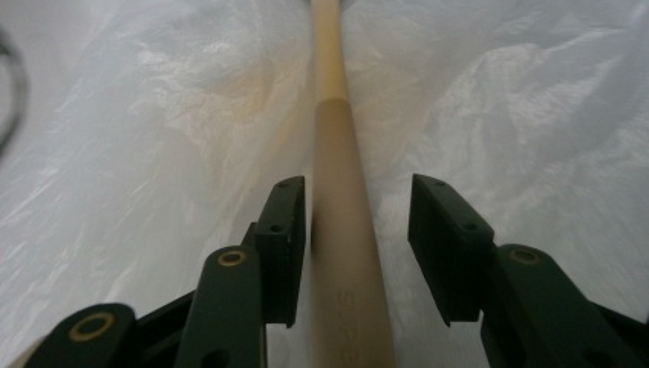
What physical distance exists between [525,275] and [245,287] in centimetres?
5.2

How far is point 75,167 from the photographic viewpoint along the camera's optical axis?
138 millimetres

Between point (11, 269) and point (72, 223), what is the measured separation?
2.2 centimetres

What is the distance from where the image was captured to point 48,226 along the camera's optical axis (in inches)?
4.86

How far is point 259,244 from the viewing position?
0.073 meters

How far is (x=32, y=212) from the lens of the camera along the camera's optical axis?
126mm

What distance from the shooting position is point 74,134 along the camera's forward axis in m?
0.147

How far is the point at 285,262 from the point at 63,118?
0.145 metres

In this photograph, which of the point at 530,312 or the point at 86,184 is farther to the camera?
the point at 86,184

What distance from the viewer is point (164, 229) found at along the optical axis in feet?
0.404

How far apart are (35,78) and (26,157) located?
0.053 metres

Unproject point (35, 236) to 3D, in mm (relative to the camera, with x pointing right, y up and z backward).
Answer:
(-106, -19, -121)

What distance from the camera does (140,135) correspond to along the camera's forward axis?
146 millimetres

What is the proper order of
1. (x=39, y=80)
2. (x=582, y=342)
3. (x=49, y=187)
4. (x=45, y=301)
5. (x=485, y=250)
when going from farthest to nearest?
(x=39, y=80), (x=49, y=187), (x=45, y=301), (x=485, y=250), (x=582, y=342)

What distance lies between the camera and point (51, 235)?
121mm

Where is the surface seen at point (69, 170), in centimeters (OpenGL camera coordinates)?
(-10.6, 0.6, -13.7)

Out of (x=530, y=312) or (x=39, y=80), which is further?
(x=39, y=80)
